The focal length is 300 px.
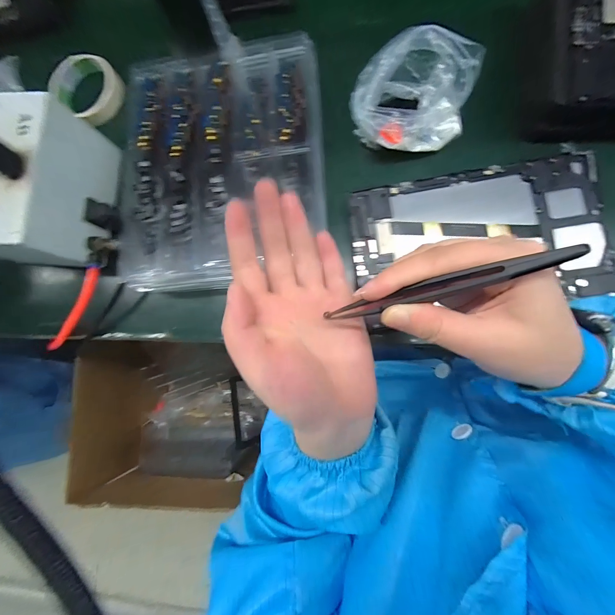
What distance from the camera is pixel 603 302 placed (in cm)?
19.6

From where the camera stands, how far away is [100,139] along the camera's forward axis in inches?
14.19

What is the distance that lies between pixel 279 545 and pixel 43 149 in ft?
1.381

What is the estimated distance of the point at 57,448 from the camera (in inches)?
24.20

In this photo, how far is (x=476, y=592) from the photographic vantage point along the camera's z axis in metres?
0.163

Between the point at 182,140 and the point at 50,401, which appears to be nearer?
the point at 182,140

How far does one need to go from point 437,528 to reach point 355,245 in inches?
9.86

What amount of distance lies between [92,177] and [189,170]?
0.122 m

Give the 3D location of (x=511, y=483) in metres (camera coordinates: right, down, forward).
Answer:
(0.148, 0.128, 0.220)

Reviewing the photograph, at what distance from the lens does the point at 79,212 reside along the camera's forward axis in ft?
1.149

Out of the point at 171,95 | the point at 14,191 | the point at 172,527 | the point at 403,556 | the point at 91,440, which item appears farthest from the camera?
the point at 91,440

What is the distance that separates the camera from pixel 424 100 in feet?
1.062

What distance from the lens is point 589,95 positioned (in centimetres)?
27.8

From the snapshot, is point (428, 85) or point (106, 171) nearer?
point (428, 85)

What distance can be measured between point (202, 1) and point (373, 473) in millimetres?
468

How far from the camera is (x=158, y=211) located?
34.2 centimetres

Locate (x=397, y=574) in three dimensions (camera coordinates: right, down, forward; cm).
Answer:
(5.8, 17.0, 19.4)

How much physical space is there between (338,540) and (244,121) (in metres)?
0.416

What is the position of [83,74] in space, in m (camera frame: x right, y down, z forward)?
(-0.309, -0.321, 0.418)

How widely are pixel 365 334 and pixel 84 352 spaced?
2.006ft

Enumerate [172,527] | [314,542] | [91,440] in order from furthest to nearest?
1. [91,440]
2. [172,527]
3. [314,542]

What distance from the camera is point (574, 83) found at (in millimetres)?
283

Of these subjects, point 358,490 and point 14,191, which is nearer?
point 358,490
